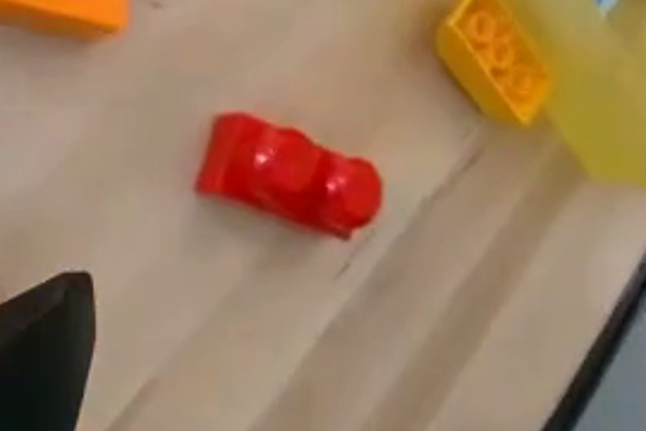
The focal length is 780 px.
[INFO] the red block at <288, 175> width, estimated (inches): 1.3
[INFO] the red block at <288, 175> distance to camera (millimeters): 270
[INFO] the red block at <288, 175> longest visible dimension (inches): 2.6
